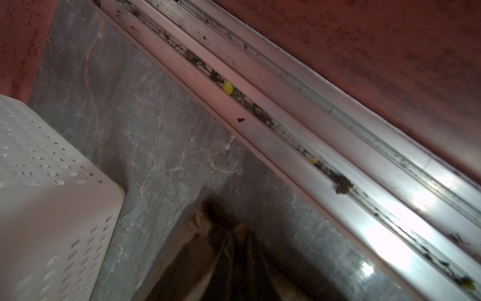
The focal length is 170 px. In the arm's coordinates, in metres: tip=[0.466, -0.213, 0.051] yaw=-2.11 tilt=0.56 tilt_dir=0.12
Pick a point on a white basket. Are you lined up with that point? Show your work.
White basket: at (61, 201)
Where the gripper would land: (252, 217)
Gap right in the image ≈ -0.112 m
Gap up in the image ≈ 0.017 m
Image right, in the arm's axes = (cos(yaw), sin(yaw)) = (cos(-2.11), sin(-2.11)) = (-0.513, -0.858)
Image up, in the arm's axes = (-sin(yaw), cos(yaw)) = (0.858, -0.513)
Move = gap right × image right + gap up × image up = -0.112 × (-0.513, -0.858) + 0.017 × (0.858, -0.513) = (0.072, 0.087) m
Goal = tip + move = (0.466, -0.213) + (0.072, 0.087) = (0.538, -0.126) m
Length of the move = √(0.072² + 0.087²) = 0.113 m
Lined up (within 0.02 m)? 0.113 ≥ 0.02, so no
